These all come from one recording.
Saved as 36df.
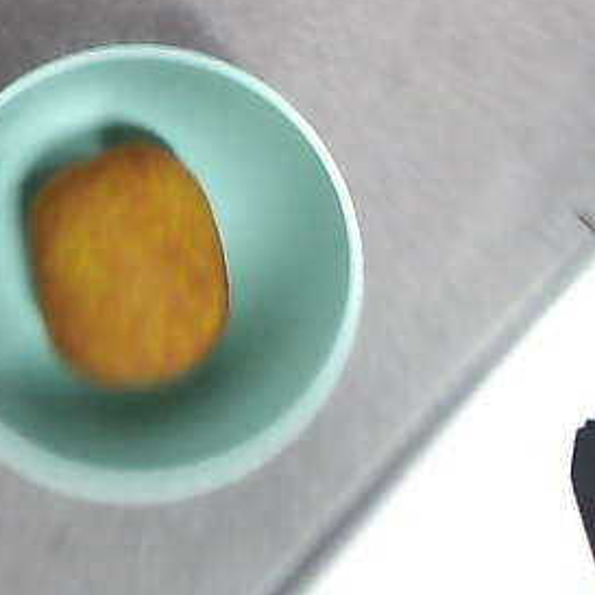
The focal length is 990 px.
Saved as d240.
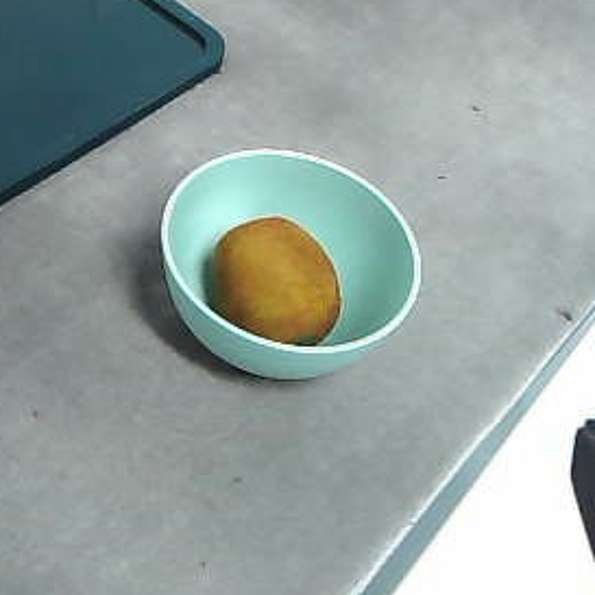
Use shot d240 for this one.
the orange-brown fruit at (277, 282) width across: 59 mm.
